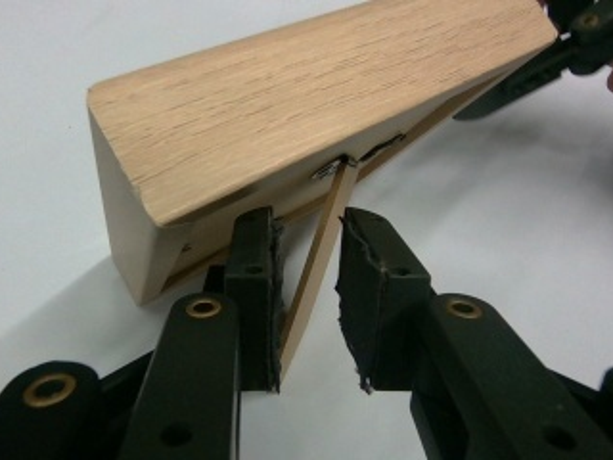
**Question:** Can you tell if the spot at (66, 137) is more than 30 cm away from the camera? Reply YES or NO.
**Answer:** NO.

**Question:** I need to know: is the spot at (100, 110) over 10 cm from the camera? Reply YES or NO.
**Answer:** NO.

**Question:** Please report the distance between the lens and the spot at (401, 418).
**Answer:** 16.0 cm.

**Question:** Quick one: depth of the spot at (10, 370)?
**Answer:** 14.6 cm.

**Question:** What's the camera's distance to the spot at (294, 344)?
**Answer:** 15.5 cm.

